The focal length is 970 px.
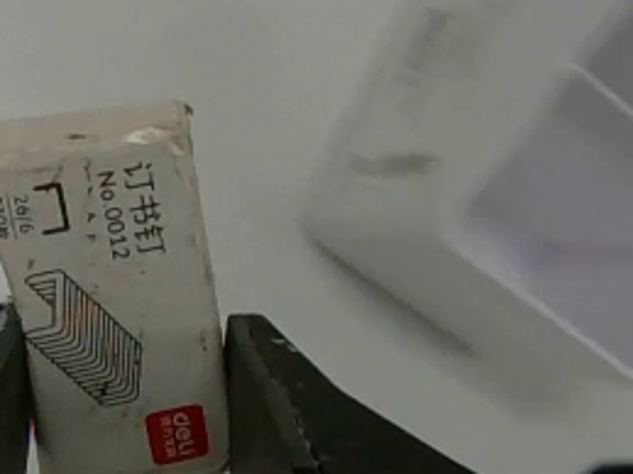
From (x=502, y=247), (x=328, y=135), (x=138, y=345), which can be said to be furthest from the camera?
(x=502, y=247)

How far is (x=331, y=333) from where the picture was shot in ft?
1.02

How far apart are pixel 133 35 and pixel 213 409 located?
0.531ft

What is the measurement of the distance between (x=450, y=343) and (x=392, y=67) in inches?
3.69

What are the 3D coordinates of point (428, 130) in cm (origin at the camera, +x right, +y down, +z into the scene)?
(3.2, -3.1, 29.2)

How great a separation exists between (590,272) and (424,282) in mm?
77

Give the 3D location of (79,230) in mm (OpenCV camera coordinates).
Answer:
(-31, -1, 122)

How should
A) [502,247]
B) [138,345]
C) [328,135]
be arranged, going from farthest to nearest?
[502,247], [328,135], [138,345]

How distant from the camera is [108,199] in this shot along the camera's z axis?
0.396 ft

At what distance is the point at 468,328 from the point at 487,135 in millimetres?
78

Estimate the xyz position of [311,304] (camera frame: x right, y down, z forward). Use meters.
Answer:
(-0.002, 0.021, 0.306)

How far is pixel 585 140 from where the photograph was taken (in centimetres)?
27.4

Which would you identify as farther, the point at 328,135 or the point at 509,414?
the point at 509,414

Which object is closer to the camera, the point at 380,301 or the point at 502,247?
the point at 380,301

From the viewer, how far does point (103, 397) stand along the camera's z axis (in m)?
0.13

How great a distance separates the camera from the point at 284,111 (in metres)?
0.30

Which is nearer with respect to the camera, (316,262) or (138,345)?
(138,345)

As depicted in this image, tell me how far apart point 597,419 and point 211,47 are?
7.78 inches

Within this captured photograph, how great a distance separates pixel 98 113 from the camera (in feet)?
0.41

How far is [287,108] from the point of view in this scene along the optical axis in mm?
299

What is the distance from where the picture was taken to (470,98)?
0.28 meters

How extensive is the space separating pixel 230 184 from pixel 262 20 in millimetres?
51

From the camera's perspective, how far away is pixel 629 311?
33.1 cm
